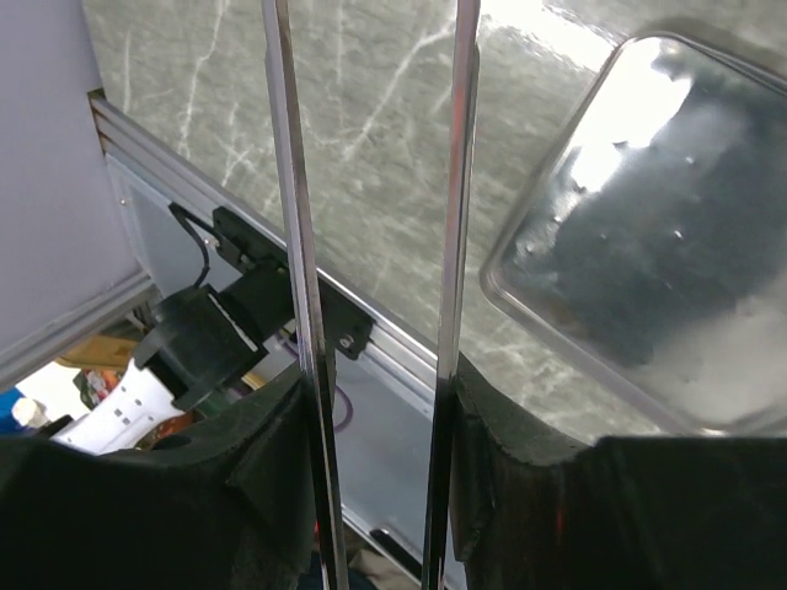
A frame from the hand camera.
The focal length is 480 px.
To place the thin shiny metal strip located at column 279, row 66 at the lid located at column 641, row 257, the robot would have to move it horizontally to the right in the image.
toward the thin shiny metal strip located at column 279, row 66, the camera-relative depth direction for the lid located at column 641, row 257: closer
Toward the lid located at column 641, row 257, the thin shiny metal strip located at column 279, row 66 must move in the image in this vertical direction: down.
